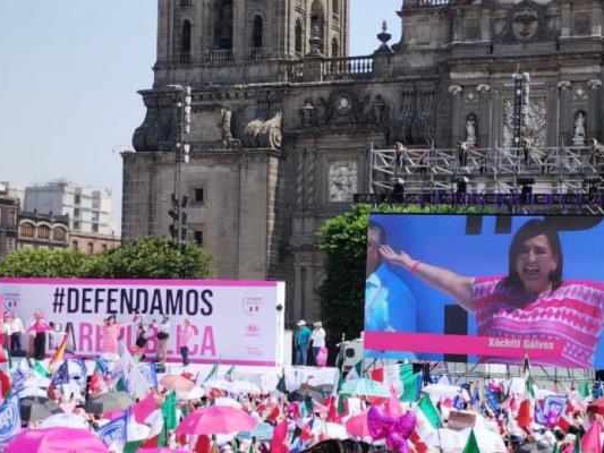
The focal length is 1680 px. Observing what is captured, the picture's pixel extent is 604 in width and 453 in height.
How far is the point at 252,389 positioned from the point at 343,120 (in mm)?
36921

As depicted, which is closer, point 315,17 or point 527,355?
point 527,355

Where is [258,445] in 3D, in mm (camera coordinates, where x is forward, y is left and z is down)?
(21703, 554, 2824)

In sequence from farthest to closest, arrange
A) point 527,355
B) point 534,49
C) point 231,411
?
1. point 534,49
2. point 527,355
3. point 231,411

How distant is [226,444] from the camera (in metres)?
21.3

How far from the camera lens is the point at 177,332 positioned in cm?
3958

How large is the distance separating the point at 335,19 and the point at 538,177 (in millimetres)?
26216

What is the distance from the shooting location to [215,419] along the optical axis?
19.7 m

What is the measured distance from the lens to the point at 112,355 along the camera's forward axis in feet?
125

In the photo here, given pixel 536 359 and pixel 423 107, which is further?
pixel 423 107

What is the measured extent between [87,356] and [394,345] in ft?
24.0

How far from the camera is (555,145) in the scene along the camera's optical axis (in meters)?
59.4

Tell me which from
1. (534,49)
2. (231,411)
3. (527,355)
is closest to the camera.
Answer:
(231,411)

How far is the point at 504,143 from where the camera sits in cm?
6061

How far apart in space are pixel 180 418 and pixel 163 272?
36554 mm

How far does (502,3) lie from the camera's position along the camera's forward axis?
201 feet

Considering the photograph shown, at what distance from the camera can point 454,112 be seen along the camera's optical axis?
61.6 m

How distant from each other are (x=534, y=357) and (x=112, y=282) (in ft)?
34.0

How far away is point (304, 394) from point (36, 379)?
4963mm

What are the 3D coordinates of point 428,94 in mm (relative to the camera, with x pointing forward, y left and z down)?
(63256, -4782, -4978)

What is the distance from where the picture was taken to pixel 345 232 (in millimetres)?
56992

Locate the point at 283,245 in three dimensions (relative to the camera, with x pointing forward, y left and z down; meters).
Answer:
(65.28, 0.70, 0.72)

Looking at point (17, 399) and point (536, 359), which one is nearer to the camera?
point (17, 399)
